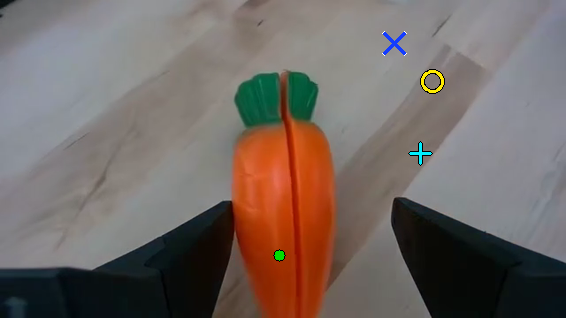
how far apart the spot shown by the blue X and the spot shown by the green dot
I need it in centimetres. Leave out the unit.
13.1
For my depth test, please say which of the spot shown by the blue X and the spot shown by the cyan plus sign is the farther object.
spot shown by the blue X
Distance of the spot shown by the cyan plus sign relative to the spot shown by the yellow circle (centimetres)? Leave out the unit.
4.3
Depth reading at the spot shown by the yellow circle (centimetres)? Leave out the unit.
14.8
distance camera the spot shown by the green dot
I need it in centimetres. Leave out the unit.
8.9
